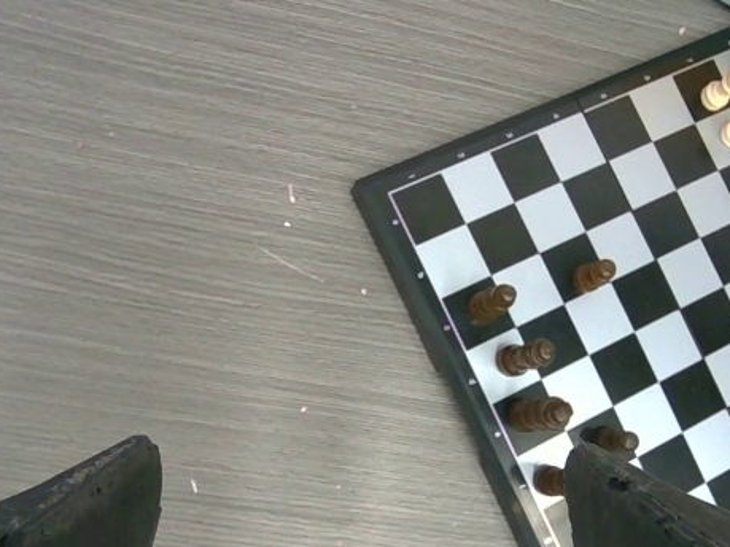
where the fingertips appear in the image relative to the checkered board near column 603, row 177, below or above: below
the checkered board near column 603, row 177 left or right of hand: right
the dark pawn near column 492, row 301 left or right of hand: right
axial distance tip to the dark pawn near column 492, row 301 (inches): 6
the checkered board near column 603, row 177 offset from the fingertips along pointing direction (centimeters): 26
